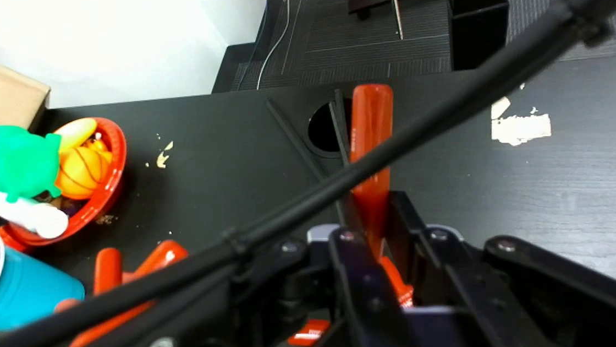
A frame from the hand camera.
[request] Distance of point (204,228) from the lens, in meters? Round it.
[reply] 0.46 meters
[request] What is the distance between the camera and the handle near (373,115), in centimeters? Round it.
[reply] 16 centimeters
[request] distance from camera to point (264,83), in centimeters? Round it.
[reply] 160 centimeters
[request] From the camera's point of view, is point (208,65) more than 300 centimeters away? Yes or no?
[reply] no
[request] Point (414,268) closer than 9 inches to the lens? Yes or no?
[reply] yes
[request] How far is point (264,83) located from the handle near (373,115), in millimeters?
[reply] 1494 millimeters
